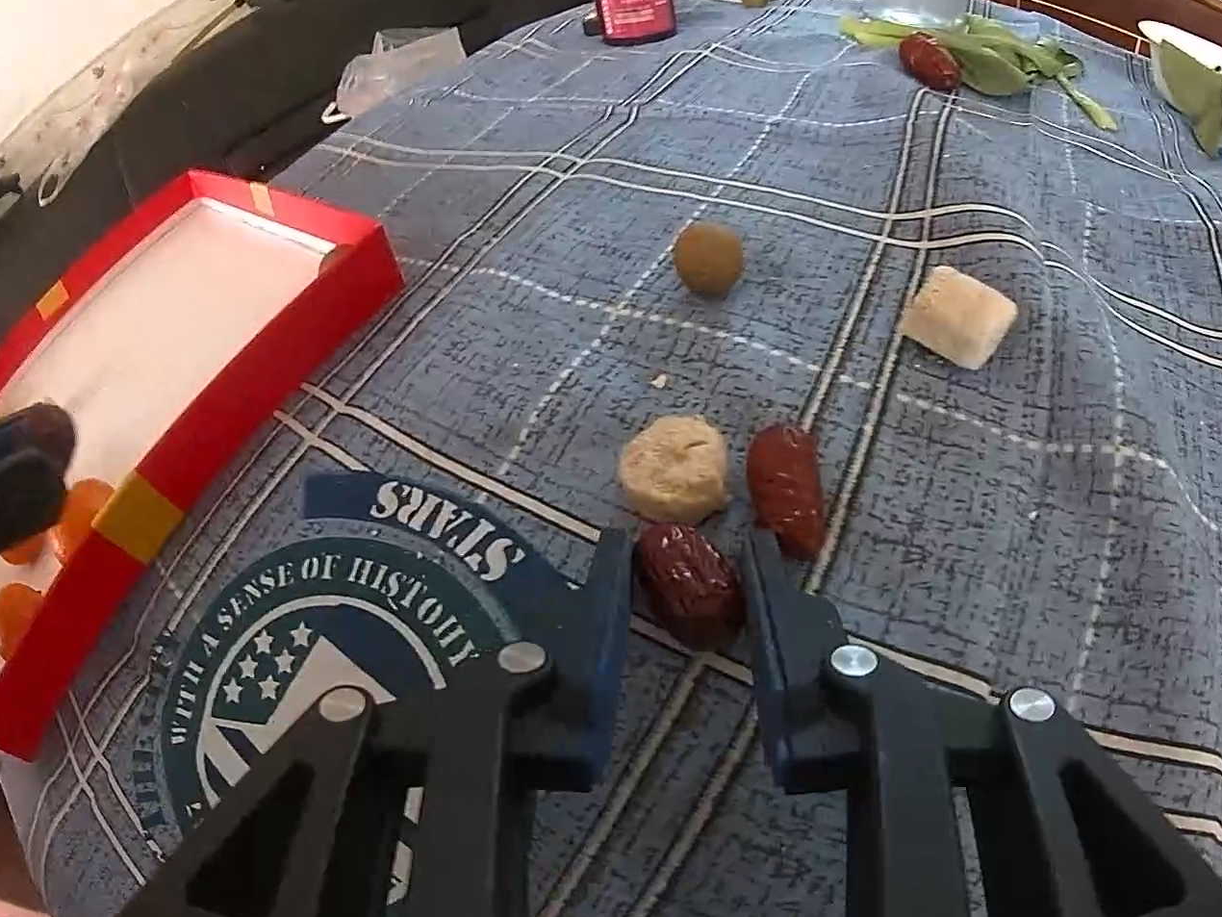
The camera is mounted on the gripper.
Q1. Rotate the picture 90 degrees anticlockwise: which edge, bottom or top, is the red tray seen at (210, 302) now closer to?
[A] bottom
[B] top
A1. A

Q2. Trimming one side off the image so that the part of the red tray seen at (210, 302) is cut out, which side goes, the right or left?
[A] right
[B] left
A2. B

